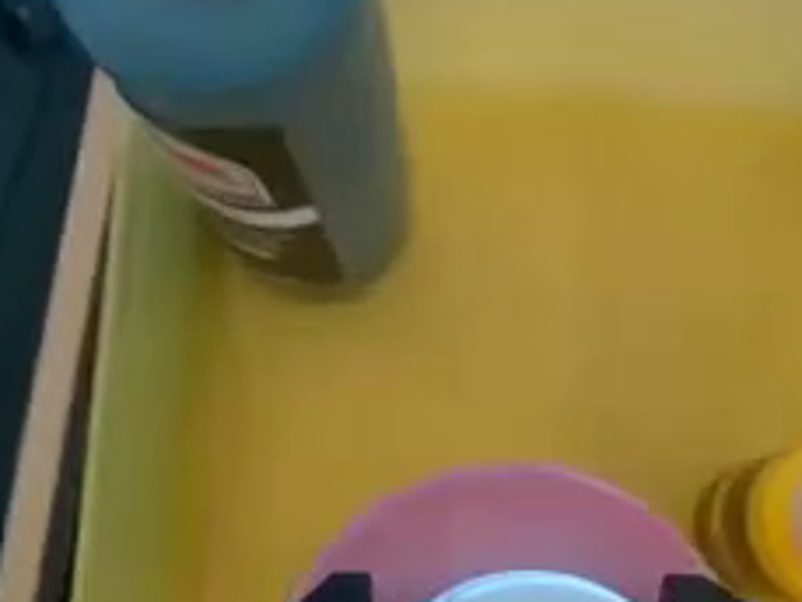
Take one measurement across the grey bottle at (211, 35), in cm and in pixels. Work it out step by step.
Actual span ≈ 4.5 cm
Endpoints: (84, 52), (383, 14)
Span in pixels = √((383 - 84)² + (52 - 14)²) = 301 px
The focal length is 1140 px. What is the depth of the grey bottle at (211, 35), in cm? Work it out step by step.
Depth = focal length × actual span / span in pixels = 1140 × 4.5 / 301 = 17.0 cm
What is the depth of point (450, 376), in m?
0.294
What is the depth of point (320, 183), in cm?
21.2
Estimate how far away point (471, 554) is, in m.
0.108
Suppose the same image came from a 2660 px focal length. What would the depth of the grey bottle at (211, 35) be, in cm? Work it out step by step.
Depth = focal length × actual span / span in pixels = 2660 × 4.5 / 301 = 39.8 cm
